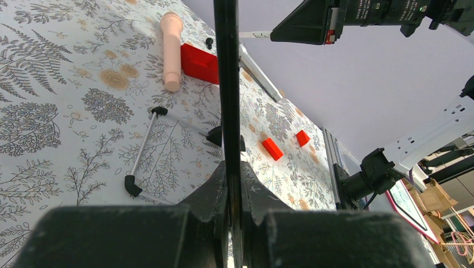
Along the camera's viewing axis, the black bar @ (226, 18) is 2.5 inches out.
